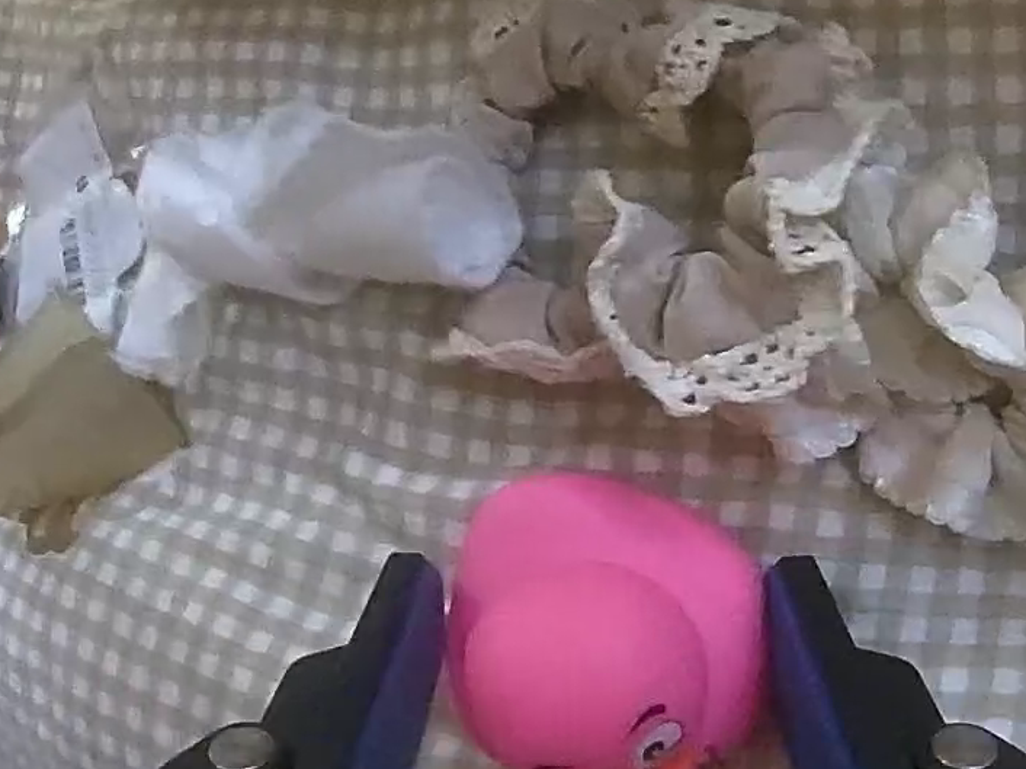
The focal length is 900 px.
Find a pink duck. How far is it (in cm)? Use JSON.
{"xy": [608, 617], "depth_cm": 9.8}
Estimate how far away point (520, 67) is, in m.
0.133
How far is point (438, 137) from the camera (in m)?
0.122
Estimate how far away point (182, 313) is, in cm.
14.3
